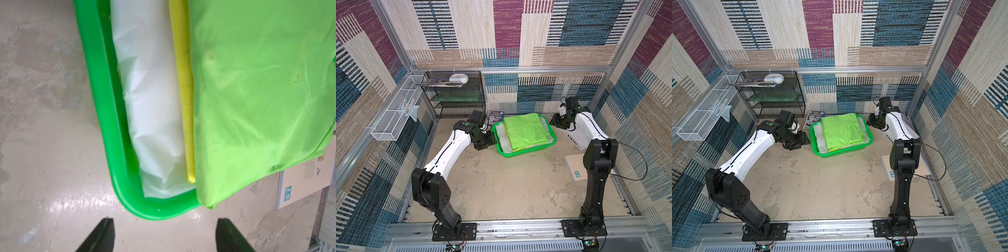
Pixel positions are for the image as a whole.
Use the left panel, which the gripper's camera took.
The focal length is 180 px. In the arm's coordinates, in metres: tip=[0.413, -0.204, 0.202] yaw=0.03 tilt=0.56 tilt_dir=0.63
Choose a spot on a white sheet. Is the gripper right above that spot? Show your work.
White sheet: at (148, 79)
Spot straight below the gripper: (126, 166)
Error right in the picture ≈ 0.028 m
Error up in the picture ≈ 0.078 m
Picture right, in the arm's axes = (cos(yaw), sin(yaw)) = (cos(0.03), sin(0.03)) = (1.000, 0.030)
Picture up, in the arm's axes = (-sin(yaw), cos(yaw)) = (-0.030, 1.000)
Move = error right · picture right + error up · picture up = 0.028 · (1.000, 0.030) + 0.078 · (-0.030, 1.000) = (0.026, 0.079) m
Goal = tip + move = (0.413, -0.204) + (0.026, 0.079) = (0.439, -0.125) m
Distance to move = √(0.026² + 0.079²) = 0.083 m
Lined up (within 0.02 m)? 0.083 ≥ 0.02, so no
